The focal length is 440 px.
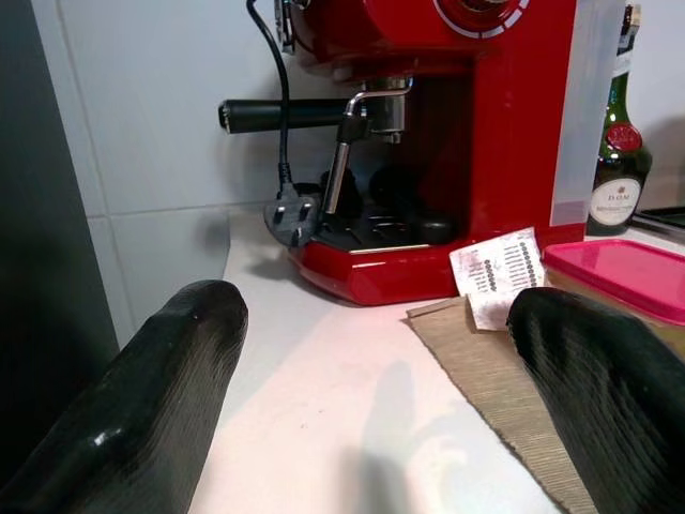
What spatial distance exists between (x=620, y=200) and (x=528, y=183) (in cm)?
21.2

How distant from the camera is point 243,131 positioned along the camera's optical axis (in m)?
0.384

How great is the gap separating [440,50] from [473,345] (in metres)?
0.200

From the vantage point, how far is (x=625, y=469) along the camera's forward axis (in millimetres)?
65

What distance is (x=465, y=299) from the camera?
0.329 meters

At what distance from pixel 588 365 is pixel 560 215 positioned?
0.318 m

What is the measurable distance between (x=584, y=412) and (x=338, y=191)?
279 mm

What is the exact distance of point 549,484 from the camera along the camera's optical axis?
175 mm

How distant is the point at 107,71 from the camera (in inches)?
18.67

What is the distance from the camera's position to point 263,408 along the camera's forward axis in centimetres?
23.3

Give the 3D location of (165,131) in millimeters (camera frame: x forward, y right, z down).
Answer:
(503, -208, -145)

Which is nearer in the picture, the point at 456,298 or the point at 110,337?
the point at 456,298

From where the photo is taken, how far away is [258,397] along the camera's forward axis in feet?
0.797

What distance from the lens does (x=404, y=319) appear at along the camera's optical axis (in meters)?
0.326

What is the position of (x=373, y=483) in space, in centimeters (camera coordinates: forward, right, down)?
(18.3, 1.2, 9.6)

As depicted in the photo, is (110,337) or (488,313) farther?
(110,337)

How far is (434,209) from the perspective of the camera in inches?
16.26

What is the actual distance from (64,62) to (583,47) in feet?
1.645

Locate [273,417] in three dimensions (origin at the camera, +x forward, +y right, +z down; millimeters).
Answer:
(226, -37, 83)

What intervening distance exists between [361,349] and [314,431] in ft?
0.267

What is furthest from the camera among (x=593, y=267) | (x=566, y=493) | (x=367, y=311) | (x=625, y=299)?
(x=367, y=311)

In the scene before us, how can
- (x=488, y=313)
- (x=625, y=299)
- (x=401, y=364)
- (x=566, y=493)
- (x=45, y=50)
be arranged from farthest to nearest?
1. (x=45, y=50)
2. (x=488, y=313)
3. (x=401, y=364)
4. (x=625, y=299)
5. (x=566, y=493)

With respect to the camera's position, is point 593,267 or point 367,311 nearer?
point 593,267
